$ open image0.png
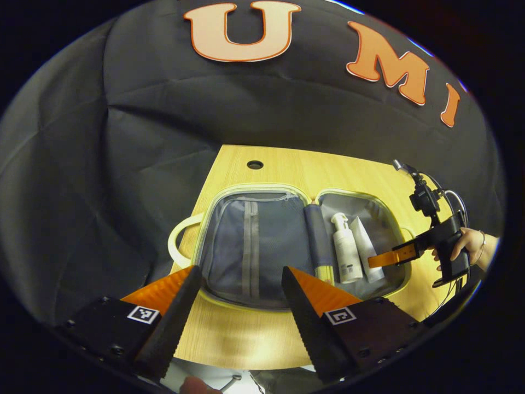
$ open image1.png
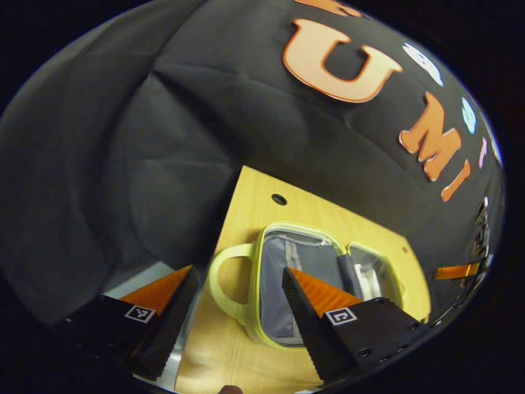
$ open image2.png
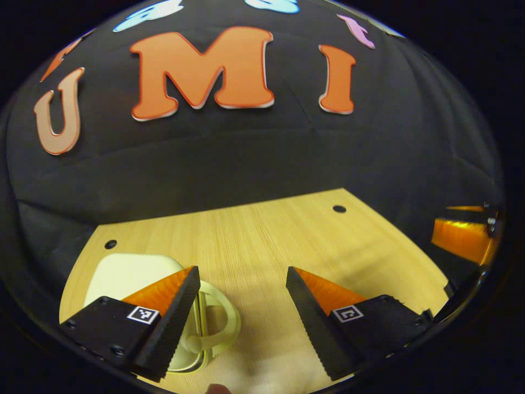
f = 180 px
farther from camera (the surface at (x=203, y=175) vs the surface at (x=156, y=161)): The surface at (x=203, y=175)
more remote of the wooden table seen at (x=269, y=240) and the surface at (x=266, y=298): The wooden table seen at (x=269, y=240)
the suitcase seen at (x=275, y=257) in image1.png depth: 0.330 m
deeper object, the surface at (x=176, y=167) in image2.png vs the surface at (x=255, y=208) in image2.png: The surface at (x=255, y=208) in image2.png
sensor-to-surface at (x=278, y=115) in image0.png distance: 0.544 m
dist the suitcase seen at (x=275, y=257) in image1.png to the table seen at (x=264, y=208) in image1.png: 0.211 m
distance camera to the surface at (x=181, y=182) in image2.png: 0.496 m
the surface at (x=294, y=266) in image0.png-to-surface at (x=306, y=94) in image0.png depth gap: 0.159 m
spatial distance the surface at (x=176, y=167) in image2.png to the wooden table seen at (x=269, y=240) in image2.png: 0.378 m
